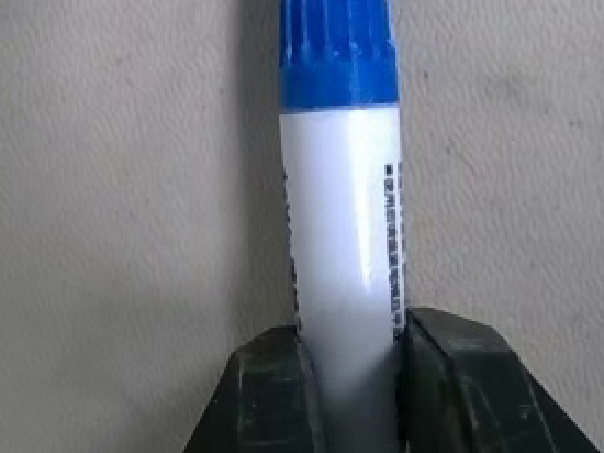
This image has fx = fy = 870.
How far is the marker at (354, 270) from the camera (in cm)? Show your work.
Physical size ≈ 1.2 cm
Opposite edges: (295, 274), (402, 268)
Size in pixels = √((402 - 295)² + (274 - 268)²) = 107 px
Depth = focal length × physical size / size in pixels = 870 × 1.2 / 107 = 9.8 cm
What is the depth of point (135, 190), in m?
0.11
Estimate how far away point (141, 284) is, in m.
0.11
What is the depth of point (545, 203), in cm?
10.7
